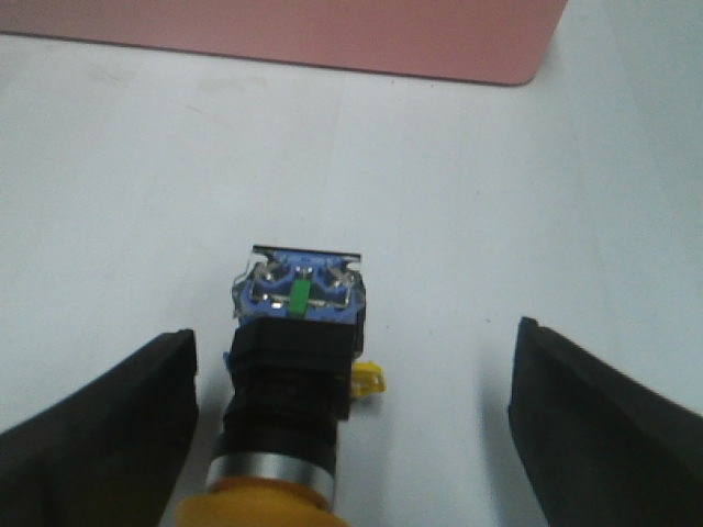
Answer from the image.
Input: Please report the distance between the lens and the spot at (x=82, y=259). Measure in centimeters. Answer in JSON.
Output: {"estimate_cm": 19.0}
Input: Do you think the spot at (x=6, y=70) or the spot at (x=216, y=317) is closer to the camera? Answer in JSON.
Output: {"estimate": "spot at (x=216, y=317)"}
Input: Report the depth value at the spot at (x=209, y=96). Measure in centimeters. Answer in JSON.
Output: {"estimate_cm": 24.4}
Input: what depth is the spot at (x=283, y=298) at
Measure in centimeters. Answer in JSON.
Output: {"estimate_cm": 14.8}
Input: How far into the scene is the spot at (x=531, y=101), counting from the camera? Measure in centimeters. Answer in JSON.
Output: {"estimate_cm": 24.0}
